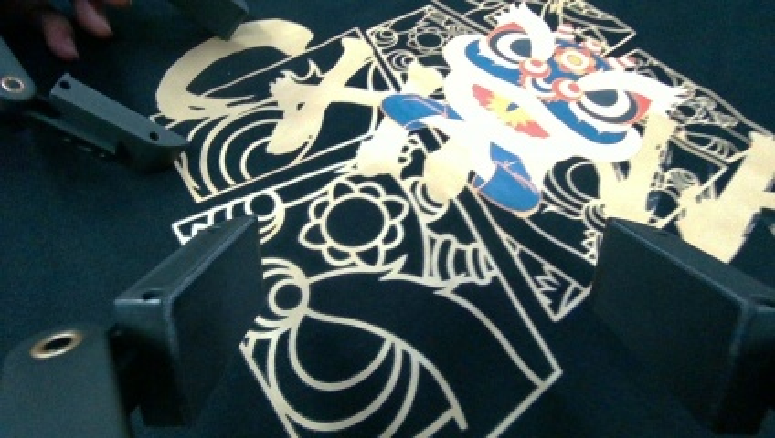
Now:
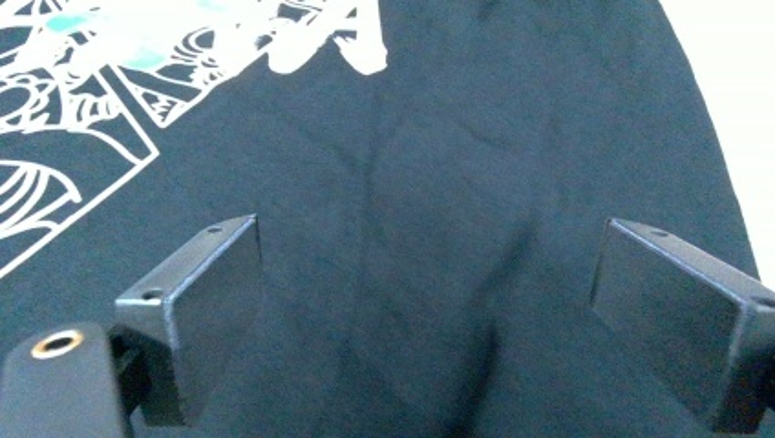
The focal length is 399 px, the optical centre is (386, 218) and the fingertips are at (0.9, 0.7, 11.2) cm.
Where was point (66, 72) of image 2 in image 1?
[420, 190]
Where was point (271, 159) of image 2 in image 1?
out of view
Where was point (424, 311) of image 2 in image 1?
out of view
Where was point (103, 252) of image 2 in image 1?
out of view
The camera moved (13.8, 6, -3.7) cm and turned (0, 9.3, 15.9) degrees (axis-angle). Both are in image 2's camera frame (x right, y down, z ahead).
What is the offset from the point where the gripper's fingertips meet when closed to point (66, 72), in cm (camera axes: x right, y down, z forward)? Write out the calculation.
Match in image 1: (420, 190)
Lens distortion: small
Corrected for the turn = (420, 190) rotated by (0, -9.3, -15.9) degrees = (347, 191)
Disparity in x = 347 − 66 = 281 px
Pixels from centre = 347 − 386 = -39 px
Depth = (focal length × move right − pixels from centre × move ahead) / disparity = (399 × 13.8 − (-39) × (-3.7)) / 281 = (5506.2 − 144.3) / 281 = 5361.9 / 281 = 19.1 cm
Right of the camera ≈ -15.5 cm
Down from the camera ≈ -7.1 cm
From the fingertips = (right, down, depth) − fingertips = (-15.5, -7.1, 19.1) − (0.9, 0.7, 11.2) = (-16.4, -7.8, 7.9) cm
Between the fingers? no
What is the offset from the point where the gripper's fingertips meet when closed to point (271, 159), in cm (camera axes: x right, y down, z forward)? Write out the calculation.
Match in image 1: out of view, so can't triangulate
Estimated depth ≈ 16.4 cm
Right of the camera = (x − centre x) × depth / focal length = (271 − 386) × 16.4 / 399 = -4.7 cm
Down from the camera = (y − centre y) × depth / focal length = (159 − 218) × 16.4 / 399 = -2.4 cm
From the fingertips = (right, down, depth) − fingertips = (-4.7, -2.4, 16.4) − (0.9, 0.7, 11.2) = (-5.6, -3.1, 5.2) cm
Between the fingers? no
